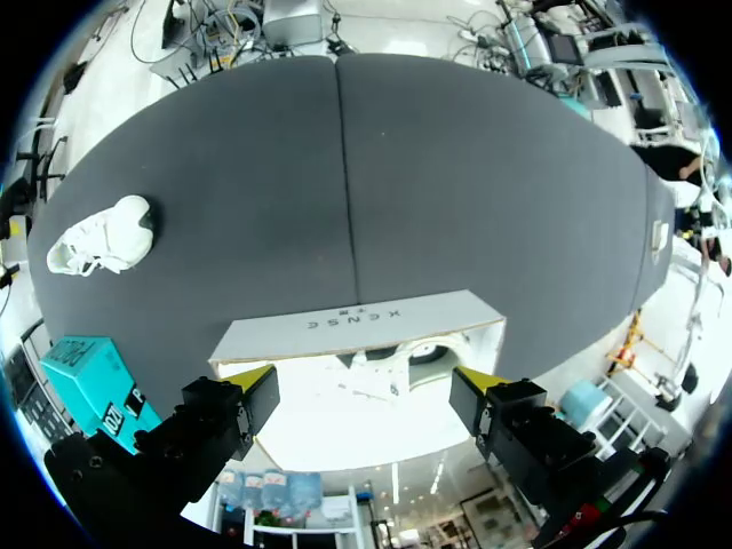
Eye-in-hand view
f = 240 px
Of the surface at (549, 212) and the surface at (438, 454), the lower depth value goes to the surface at (549, 212).
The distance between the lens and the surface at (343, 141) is 27.0 centimetres.
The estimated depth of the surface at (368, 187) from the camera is 29.5 centimetres.
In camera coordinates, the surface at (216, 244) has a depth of 28.6 centimetres.
